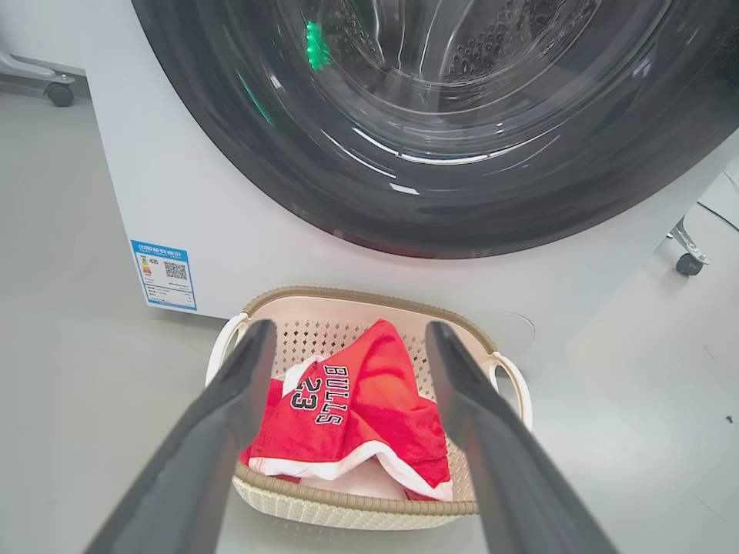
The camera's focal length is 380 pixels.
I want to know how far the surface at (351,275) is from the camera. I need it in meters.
About 0.413 m.
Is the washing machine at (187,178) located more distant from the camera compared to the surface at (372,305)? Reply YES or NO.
NO.
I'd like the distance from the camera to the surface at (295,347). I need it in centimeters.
About 42.3 cm.
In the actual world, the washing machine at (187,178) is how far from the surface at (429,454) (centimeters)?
About 33.7 cm.
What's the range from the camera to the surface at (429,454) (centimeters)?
About 36.2 cm.
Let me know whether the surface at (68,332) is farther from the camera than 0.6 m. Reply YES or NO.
NO.
